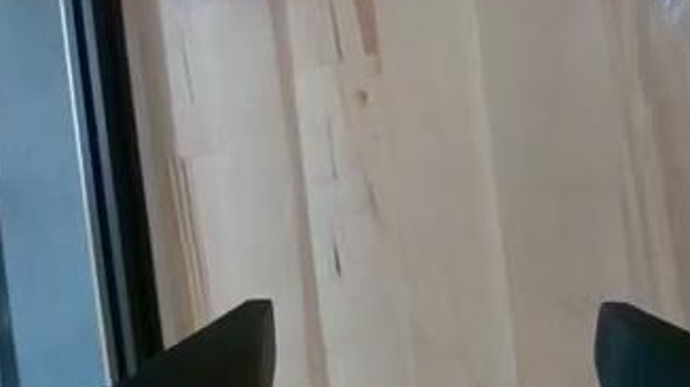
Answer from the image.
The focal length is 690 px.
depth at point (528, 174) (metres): 0.264
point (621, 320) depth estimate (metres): 0.095
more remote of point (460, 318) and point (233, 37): point (233, 37)
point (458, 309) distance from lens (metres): 0.279
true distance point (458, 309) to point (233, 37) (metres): 0.163
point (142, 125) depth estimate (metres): 0.357
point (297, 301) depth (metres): 0.316
